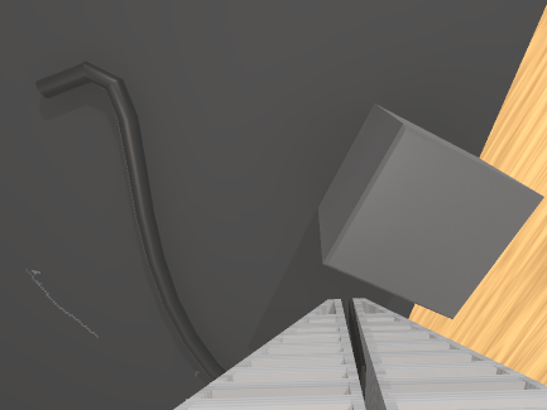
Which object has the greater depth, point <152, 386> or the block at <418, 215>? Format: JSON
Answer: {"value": "point <152, 386>"}
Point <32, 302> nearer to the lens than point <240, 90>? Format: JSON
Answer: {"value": false}
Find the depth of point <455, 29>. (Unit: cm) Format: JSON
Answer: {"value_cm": 10.5}
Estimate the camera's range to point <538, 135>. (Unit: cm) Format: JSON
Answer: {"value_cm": 11.7}
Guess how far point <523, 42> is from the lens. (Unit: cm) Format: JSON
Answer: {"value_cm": 10.4}
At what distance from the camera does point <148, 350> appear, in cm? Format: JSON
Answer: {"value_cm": 15.9}
